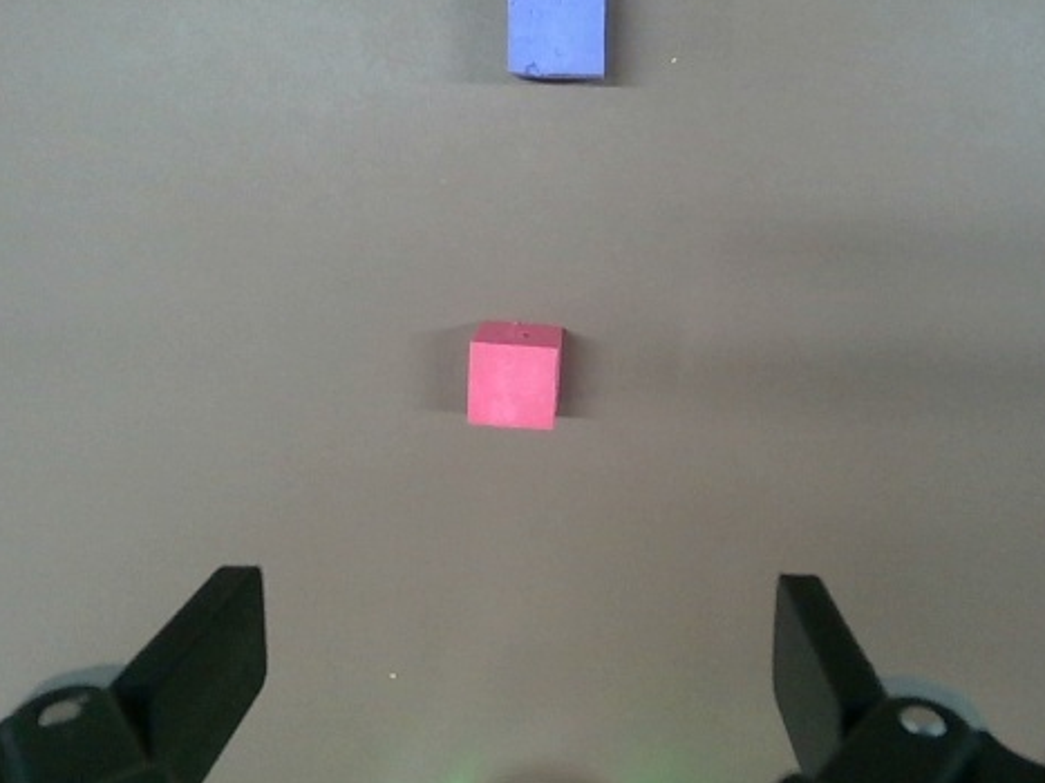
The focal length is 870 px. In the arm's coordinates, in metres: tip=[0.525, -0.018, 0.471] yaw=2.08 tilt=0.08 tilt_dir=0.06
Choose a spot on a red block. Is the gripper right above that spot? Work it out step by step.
Red block: pixel (515, 374)
Where the gripper would land: (583, 278)
Offset right in the picture ~ -0.046 m
Offset up in the picture ~ -0.057 m
Picture right, in the arm's axes = (cos(yaw), sin(yaw)) = (cos(2.08), sin(2.08)) = (-0.487, 0.873)
Picture up, in the arm's axes = (-sin(yaw), cos(yaw)) = (-0.873, -0.487)
Move = offset right * picture right + offset up * picture up = -0.046 * (-0.487, 0.873) + (-0.057) * (-0.873, -0.487) = (0.072, -0.012) m
New position = tip + move = (0.525, -0.018) + (0.072, -0.012) = (0.597, -0.030) m
Length of the move = sqrt(0.072**2 + (-0.012)**2) = 0.073 m
Lined up (within 0.02 m)? 0.073 >= 0.02, so no
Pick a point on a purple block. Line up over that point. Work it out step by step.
Purple block: pixel (558, 30)
Where the gripper would land: (583, 278)
Offset right in the picture ~ -0.010 m
Offset up in the picture ~ 0.167 m
Picture right, in the arm's axes = (cos(yaw), sin(yaw)) = (cos(2.08), sin(2.08)) = (-0.487, 0.873)
Picture up, in the arm's axes = (-sin(yaw), cos(yaw)) = (-0.873, -0.487)
Move = offset right * picture right + offset up * picture up = -0.010 * (-0.487, 0.873) + 0.167 * (-0.873, -0.487) = (-0.141, -0.090) m
New position = tip + move = (0.525, -0.018) + (-0.141, -0.090) = (0.384, -0.108) m
Length of the move = sqrt((-0.141)**2 + (-0.090)**2) = 0.167 m
Lined up to begin with (within 0.02 m)? 0.167 >= 0.02, so no
